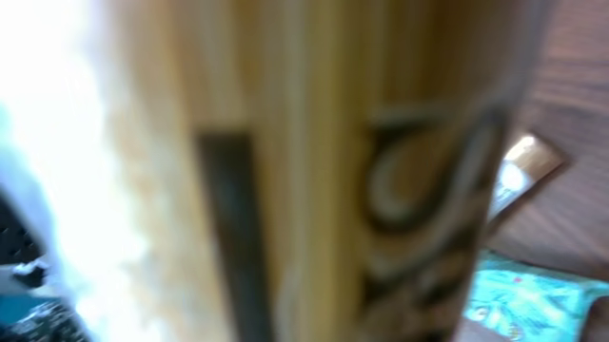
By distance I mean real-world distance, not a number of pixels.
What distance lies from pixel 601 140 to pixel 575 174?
0.100 feet

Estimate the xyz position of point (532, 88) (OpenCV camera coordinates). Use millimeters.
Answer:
(211, -74, 279)

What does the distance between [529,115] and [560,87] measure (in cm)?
3.0

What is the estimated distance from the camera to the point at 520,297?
24.4 cm

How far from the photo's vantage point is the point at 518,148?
0.25 metres

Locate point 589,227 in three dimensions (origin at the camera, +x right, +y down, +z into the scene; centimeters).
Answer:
(21.8, 4.4, 23.2)

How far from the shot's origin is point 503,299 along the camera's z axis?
252mm

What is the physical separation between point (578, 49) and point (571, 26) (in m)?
0.02

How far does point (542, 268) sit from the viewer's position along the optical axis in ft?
0.81

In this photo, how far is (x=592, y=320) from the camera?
22.2 centimetres

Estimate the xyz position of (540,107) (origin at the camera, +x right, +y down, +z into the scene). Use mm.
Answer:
(212, -55, 271)

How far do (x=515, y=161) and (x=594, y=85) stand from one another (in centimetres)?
8.8

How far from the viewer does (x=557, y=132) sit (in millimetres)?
259

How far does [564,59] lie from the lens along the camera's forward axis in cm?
26.4

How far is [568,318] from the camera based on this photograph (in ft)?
0.73

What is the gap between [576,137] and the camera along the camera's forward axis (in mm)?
248

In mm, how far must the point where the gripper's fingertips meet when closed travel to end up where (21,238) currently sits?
320
